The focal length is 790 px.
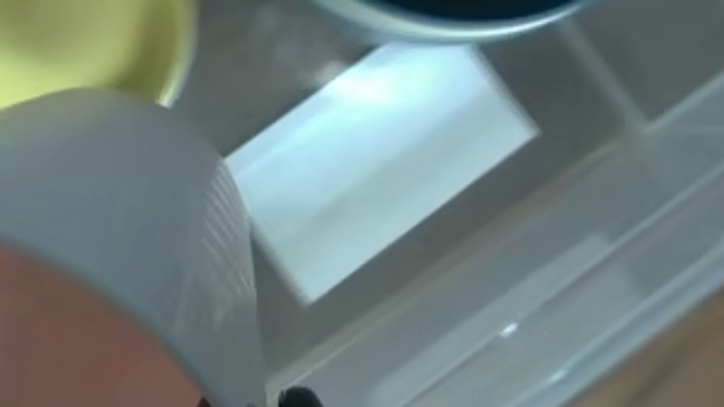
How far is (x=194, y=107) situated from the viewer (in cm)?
33.3

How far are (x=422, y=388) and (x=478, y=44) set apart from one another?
150mm

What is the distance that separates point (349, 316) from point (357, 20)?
134mm

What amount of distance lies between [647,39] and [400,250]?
0.146 metres

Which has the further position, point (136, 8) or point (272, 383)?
point (272, 383)

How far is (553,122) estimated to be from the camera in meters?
0.360

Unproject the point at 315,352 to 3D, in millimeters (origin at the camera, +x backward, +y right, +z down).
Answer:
(-340, -21, 63)

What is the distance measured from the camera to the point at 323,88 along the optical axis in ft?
1.119

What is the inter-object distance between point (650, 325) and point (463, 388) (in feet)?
0.282

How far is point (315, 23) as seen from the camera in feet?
1.125

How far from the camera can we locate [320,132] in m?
0.339

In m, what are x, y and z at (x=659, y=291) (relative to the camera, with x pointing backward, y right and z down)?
(-0.366, 0.127, 0.037)

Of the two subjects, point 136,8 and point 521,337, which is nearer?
point 136,8

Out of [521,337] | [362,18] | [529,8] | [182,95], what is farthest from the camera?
[521,337]

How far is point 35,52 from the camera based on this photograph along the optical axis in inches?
10.92

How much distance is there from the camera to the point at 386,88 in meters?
0.343

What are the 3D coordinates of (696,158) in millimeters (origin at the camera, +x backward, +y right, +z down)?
(-371, 145, -21)

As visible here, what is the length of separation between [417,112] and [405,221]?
47 mm

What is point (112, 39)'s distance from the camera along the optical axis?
282 mm

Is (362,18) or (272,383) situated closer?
(362,18)

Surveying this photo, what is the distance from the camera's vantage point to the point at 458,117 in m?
0.349

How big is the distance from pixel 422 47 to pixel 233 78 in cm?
8.3

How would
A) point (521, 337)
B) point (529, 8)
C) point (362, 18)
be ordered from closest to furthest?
point (362, 18), point (529, 8), point (521, 337)
